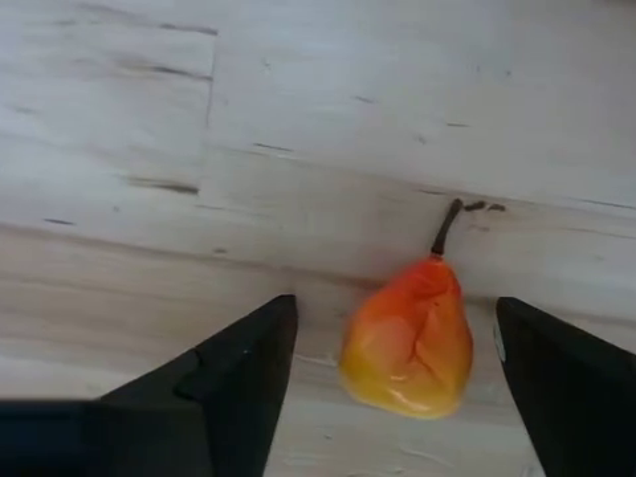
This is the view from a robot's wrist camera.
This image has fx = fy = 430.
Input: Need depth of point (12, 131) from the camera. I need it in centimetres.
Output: approx. 10.6 centimetres
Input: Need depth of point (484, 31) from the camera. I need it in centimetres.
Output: approx. 9.7 centimetres
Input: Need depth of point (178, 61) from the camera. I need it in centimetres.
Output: approx. 10.1 centimetres
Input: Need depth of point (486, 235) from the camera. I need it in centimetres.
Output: approx. 10.5 centimetres
